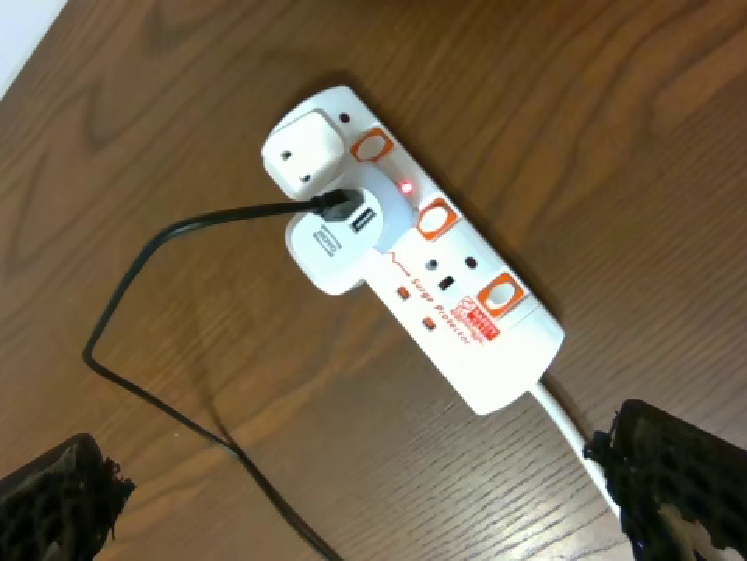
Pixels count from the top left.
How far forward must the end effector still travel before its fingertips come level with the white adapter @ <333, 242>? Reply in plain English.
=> That'd be 17.4 centimeters.
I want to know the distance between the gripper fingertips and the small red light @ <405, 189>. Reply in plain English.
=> 20.7 centimeters, roughly.
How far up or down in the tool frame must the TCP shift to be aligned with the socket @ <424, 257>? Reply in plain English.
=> The gripper's vertical error to the socket @ <424, 257>, expressed in its own frame, is 3.5 centimeters down.
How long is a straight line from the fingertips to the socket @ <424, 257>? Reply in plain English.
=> I estimate 19.7 centimeters.
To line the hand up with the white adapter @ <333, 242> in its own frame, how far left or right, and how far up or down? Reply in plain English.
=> Go 0.5 centimeters to the left and 2.1 centimeters down.
